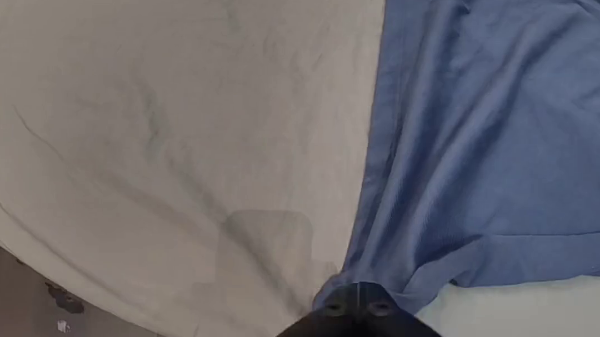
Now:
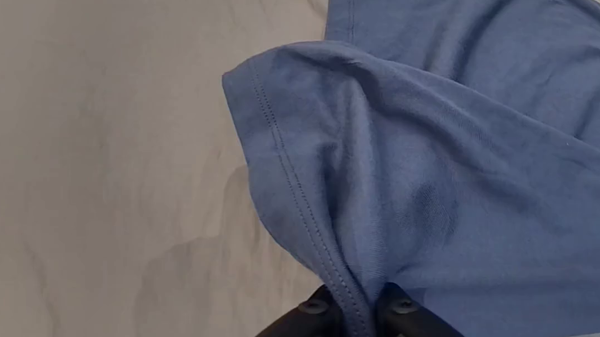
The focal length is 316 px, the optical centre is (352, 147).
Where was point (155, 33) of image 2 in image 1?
out of view
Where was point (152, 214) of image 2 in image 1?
[272, 54]
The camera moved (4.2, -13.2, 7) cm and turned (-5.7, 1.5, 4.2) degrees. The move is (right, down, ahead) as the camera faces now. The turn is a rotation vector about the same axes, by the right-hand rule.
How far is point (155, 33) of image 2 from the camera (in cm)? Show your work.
In image 1: out of view, so can't triangulate
Depth ≈ 21.0 cm
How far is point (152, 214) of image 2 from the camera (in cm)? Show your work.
In image 1: (272, 54)
Lens distortion: too large to triangulate
Depth ≈ 16.0 cm
